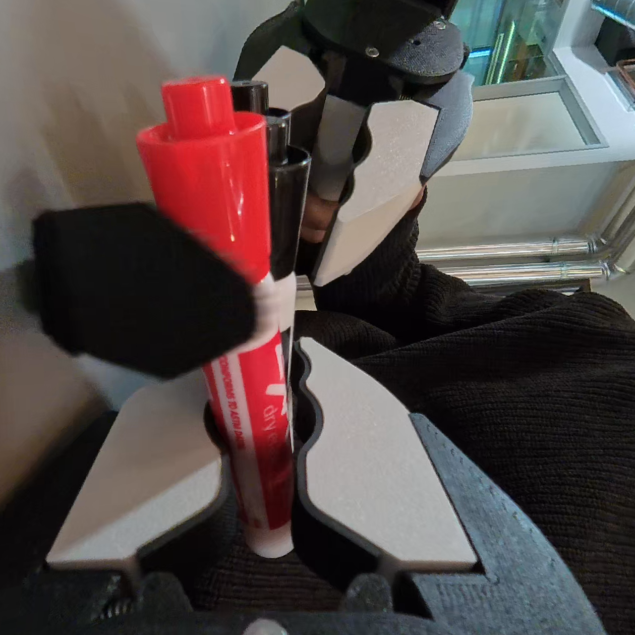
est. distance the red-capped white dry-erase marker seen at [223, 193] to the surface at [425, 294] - 43.6 cm
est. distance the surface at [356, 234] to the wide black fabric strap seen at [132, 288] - 9.9 cm
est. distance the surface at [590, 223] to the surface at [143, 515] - 383.6 cm
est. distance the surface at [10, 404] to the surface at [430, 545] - 7.9 cm
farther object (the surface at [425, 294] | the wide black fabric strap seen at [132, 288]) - The surface at [425, 294]
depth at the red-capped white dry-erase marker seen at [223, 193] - 5.7 cm
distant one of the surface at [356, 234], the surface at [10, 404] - The surface at [356, 234]
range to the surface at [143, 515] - 6.3 cm
